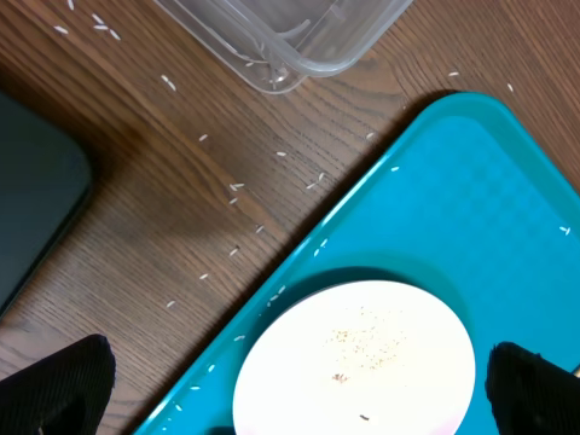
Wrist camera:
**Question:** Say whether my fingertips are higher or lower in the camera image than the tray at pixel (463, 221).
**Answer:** Lower.

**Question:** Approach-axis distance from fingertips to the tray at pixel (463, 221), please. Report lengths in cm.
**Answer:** 19.5 centimeters.

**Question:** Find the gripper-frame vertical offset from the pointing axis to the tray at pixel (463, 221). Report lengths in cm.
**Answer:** Down 6.0 centimeters.

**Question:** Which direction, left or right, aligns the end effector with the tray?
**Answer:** Right.

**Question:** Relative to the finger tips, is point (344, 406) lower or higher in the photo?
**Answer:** Lower.

